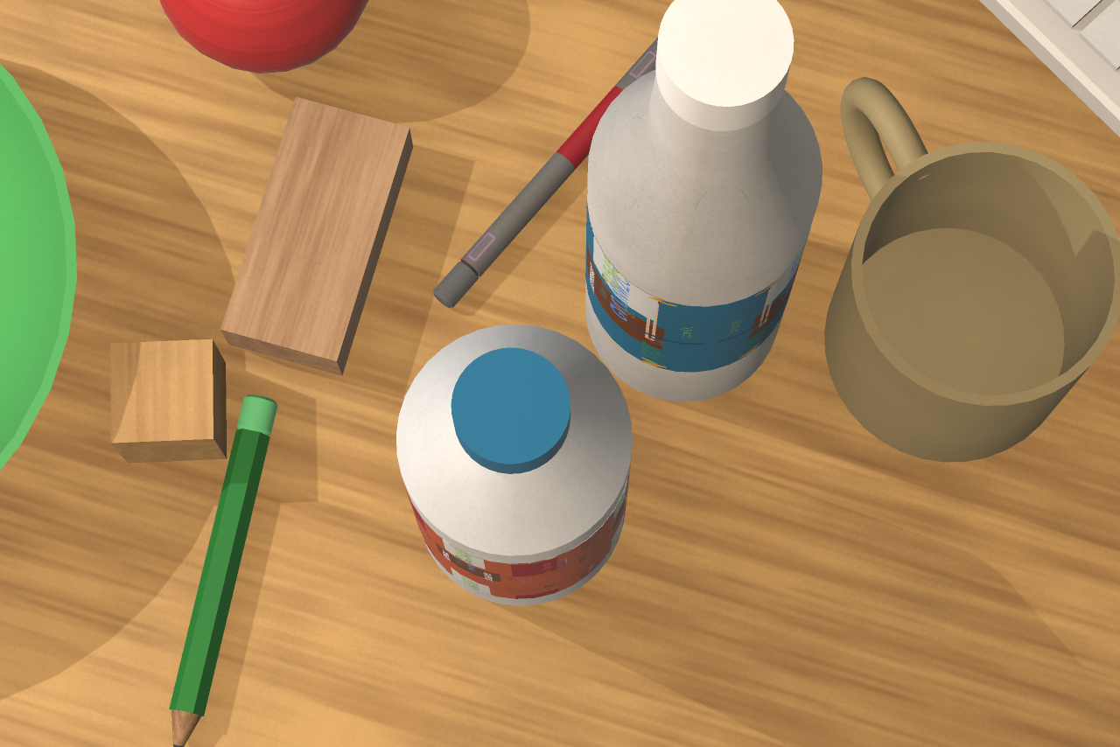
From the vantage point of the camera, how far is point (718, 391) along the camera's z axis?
2.578ft

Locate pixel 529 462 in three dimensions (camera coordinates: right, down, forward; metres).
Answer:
(-0.008, 0.022, 0.651)

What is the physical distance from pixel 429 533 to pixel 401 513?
68mm

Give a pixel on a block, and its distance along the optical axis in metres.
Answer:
[318, 236], 0.784 metres

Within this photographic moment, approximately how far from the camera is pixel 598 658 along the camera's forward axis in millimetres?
774

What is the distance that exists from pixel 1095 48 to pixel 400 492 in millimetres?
253

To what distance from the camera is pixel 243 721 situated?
77.0 centimetres

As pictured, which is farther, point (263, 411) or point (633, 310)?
point (263, 411)

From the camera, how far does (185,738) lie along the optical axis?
2.501 ft

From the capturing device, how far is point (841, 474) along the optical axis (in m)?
0.786

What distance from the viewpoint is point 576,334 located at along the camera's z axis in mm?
797

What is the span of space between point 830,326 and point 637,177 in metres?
0.157

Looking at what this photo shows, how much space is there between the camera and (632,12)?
2.691 ft

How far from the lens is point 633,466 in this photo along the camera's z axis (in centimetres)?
78.7

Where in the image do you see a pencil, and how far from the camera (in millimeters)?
[221, 565], 771 millimeters

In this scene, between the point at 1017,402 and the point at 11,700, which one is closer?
the point at 1017,402

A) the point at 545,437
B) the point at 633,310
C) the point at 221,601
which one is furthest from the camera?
the point at 221,601

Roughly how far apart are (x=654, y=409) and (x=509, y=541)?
0.397ft

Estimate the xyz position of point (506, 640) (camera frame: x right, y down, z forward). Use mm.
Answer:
(-16, 80, 775)
